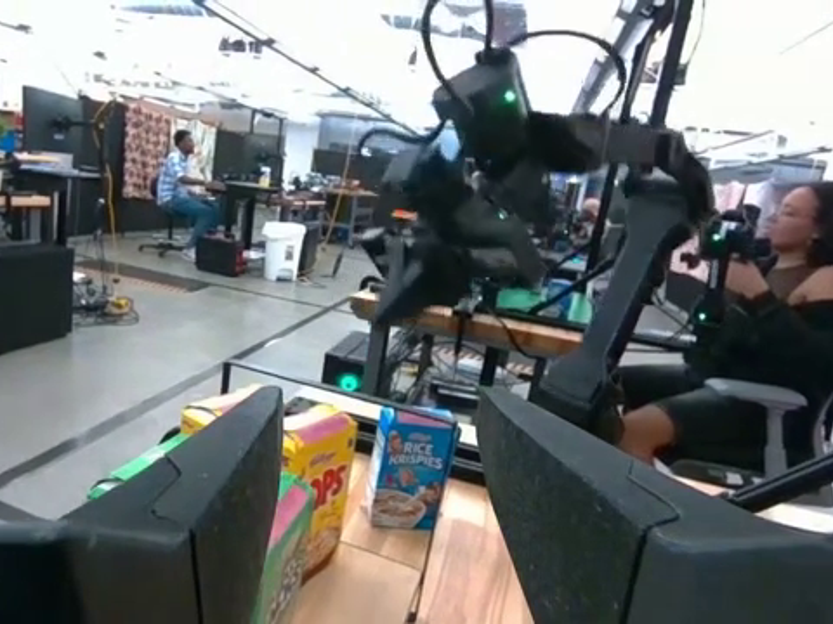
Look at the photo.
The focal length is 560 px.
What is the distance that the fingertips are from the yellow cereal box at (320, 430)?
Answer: ~305 mm
